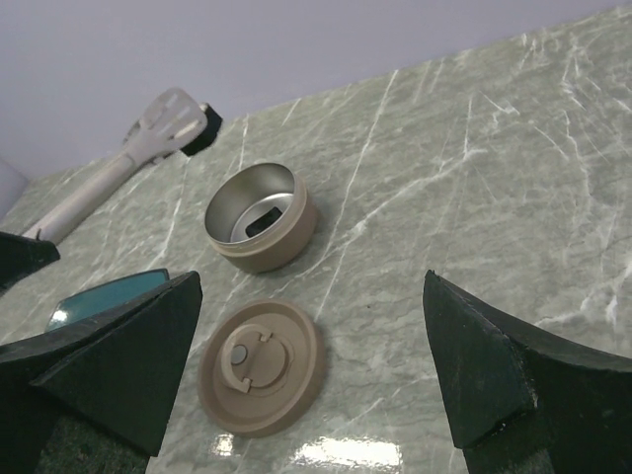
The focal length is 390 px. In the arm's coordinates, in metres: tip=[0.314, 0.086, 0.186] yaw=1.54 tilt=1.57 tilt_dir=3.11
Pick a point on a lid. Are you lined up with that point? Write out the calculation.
Lid: at (262, 364)
Where the gripper would land if lowered straight down: (415, 408)
Error right in the image ≈ -0.120 m
Error up in the image ≈ 0.041 m
Image right, in the arm's axes = (cos(yaw), sin(yaw)) = (cos(1.54), sin(1.54)) = (0.031, 1.000)
Image up, in the arm's axes = (-sin(yaw), cos(yaw)) = (-1.000, 0.031)
Move = error right * image right + error up * image up = -0.120 * (0.031, 1.000) + 0.041 * (-1.000, 0.031) = (-0.045, -0.119) m
New position = tip + move = (0.314, 0.086) + (-0.045, -0.119) = (0.269, -0.033) m
Length of the move = sqrt((-0.045)^2 + (-0.119)^2) = 0.127 m
Lined up (within 0.02 m)? 0.127 >= 0.02, so no
